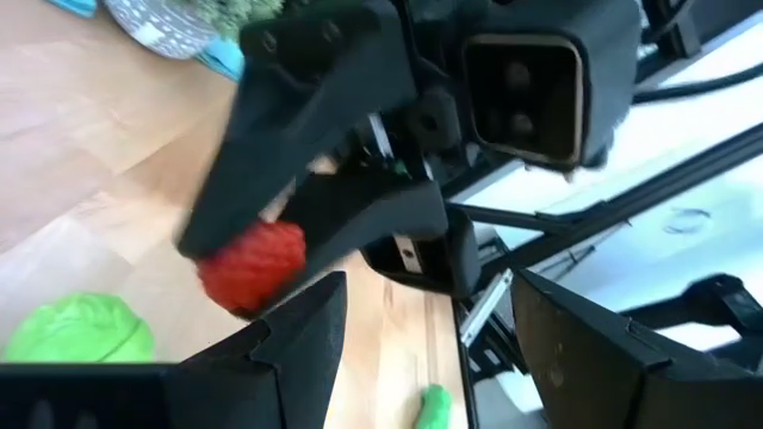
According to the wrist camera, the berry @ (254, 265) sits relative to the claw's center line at 0.9 centimeters up.
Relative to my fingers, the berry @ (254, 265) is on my left.
